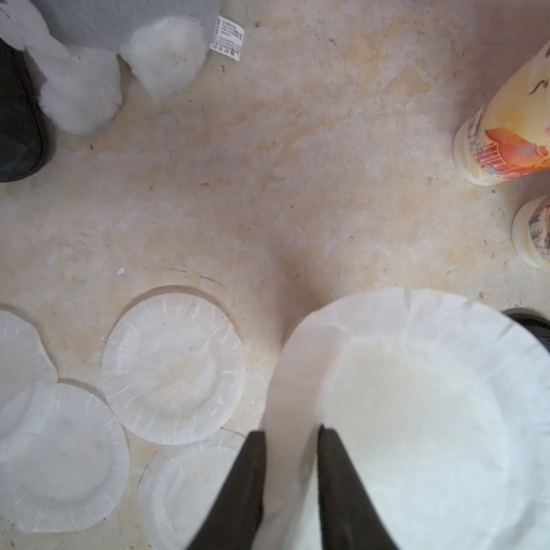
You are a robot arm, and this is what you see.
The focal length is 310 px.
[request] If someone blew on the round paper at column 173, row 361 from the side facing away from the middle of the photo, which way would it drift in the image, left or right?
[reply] Right.
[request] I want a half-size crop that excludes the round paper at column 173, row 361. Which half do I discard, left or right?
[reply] Left.
